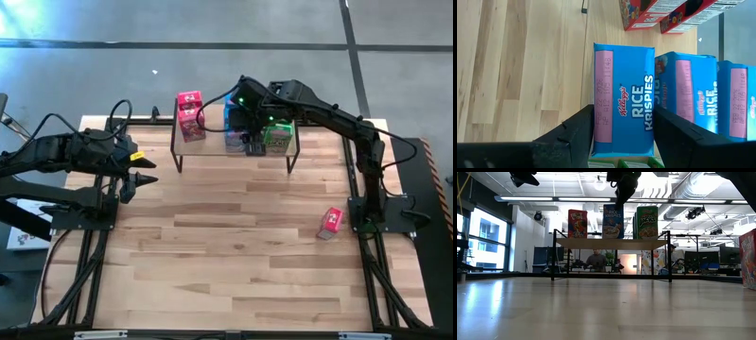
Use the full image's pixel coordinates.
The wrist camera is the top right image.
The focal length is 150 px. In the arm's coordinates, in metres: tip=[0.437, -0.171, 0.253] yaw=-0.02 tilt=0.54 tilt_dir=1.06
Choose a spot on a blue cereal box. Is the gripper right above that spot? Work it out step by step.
Blue cereal box: at (624, 101)
Going straight down, the gripper lands at: (624, 109)
Offset right in the picture ~ -0.006 m
Offset up in the picture ~ 0.007 m
Picture right, in the arm's axes = (cos(yaw), sin(yaw)) = (cos(-0.02), sin(-0.02)) = (1.000, -0.020)
Picture up, in the arm's axes = (-sin(yaw), cos(yaw)) = (0.020, 1.000)
Move = offset right * picture right + offset up * picture up = -0.006 * (1.000, -0.020) + 0.007 * (0.020, 1.000) = (-0.006, 0.007) m
New position = tip + move = (0.437, -0.171) + (-0.006, 0.007) = (0.431, -0.164) m
Length of the move = sqrt((-0.006)**2 + 0.007**2) = 0.009 m
Lined up (within 0.02 m)? 0.009 < 0.02, so yes
